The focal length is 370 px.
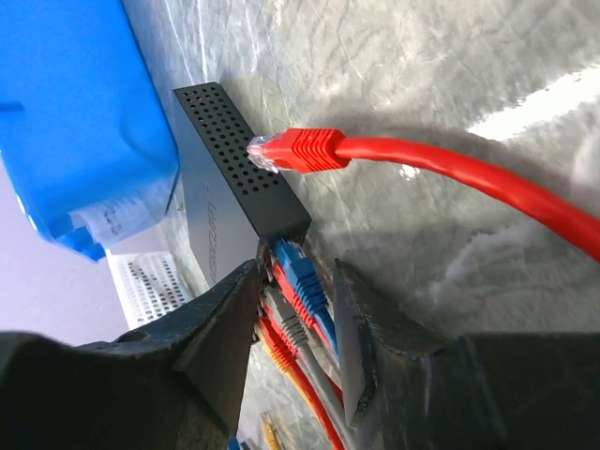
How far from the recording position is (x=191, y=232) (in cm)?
27.2

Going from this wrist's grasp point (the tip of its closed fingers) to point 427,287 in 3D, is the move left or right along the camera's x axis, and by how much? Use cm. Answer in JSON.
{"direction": "right", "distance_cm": 4.1}

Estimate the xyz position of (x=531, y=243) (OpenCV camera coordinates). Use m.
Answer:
(0.047, 0.004, 0.077)

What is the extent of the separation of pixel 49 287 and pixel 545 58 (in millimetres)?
1000

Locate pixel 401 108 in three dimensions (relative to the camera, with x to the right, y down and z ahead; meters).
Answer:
(0.024, -0.030, 0.095)

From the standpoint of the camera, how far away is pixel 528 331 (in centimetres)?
8.5

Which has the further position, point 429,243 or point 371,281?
point 371,281

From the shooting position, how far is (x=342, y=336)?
0.355ft

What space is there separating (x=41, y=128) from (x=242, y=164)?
21.5cm

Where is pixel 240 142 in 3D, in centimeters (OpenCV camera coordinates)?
(-3.1, -3.8, 17.2)

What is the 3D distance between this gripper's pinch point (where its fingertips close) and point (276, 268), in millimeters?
15

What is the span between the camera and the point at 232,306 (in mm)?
102

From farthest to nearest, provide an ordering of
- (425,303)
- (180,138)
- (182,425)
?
1. (180,138)
2. (425,303)
3. (182,425)

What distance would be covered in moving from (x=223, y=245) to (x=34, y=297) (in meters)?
0.846

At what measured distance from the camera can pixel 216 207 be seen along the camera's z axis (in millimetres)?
187

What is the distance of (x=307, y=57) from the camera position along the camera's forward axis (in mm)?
123

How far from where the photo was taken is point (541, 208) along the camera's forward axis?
0.216 ft

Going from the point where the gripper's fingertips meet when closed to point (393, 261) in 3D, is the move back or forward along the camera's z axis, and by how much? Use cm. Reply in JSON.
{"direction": "back", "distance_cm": 3.0}

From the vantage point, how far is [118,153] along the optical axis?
0.313 metres

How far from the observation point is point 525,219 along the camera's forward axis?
76mm

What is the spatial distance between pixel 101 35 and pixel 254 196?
280mm

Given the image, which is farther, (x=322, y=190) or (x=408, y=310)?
(x=322, y=190)

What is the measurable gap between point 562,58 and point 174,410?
89mm

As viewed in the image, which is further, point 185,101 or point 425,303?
point 185,101

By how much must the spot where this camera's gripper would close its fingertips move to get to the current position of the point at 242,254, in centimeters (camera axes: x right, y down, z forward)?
(-2.5, -0.4, 2.4)

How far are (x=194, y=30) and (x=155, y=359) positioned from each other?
0.203 metres

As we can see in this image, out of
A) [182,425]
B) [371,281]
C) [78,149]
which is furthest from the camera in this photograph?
[78,149]
